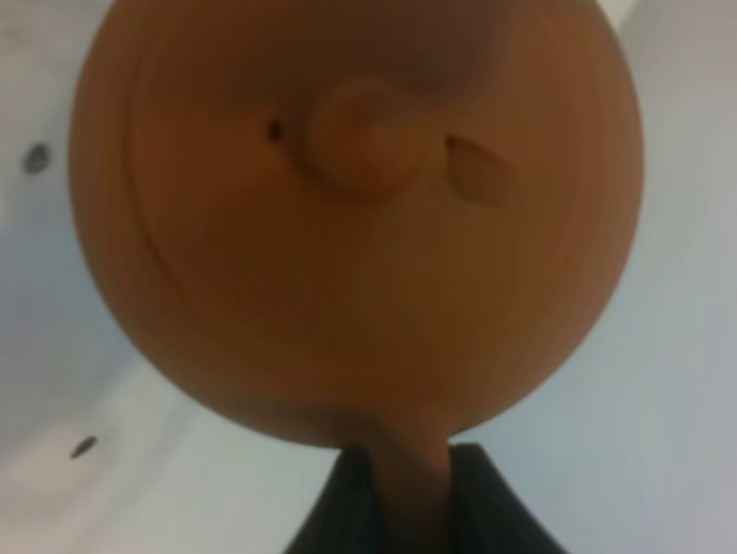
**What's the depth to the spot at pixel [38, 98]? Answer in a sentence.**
Relative to the camera, the spot at pixel [38, 98] sits at a depth of 18.5 cm.

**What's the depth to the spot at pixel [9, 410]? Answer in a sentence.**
Relative to the camera, the spot at pixel [9, 410] sits at a depth of 22.1 cm.

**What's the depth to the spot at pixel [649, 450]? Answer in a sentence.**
Relative to the camera, the spot at pixel [649, 450] sits at a depth of 44.9 cm.

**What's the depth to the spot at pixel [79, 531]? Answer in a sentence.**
Relative to the camera, the spot at pixel [79, 531] sits at a depth of 26.9 cm.

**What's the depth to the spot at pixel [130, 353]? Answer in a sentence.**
Relative to the camera, the spot at pixel [130, 353] sits at a depth of 24.9 cm.

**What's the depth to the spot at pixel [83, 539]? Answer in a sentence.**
Relative to the camera, the spot at pixel [83, 539] sits at a depth of 27.2 cm.

